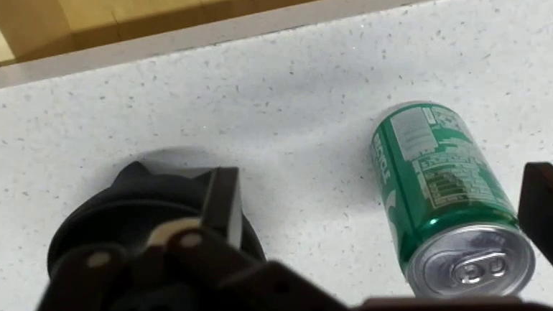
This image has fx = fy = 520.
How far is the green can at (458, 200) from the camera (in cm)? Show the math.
Actual size ≈ 5.3 cm
Endpoints: (392, 232), (498, 181)
Apparent size = √((498 − 392)² + (232 − 181)²) = 118 px
Distance from the camera = focal length × actual size ÷ apparent size = 520 × 5.3 ÷ 118 = 23.4 cm
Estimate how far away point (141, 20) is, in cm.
43.7
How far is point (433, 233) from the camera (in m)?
0.216
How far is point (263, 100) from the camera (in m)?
0.300
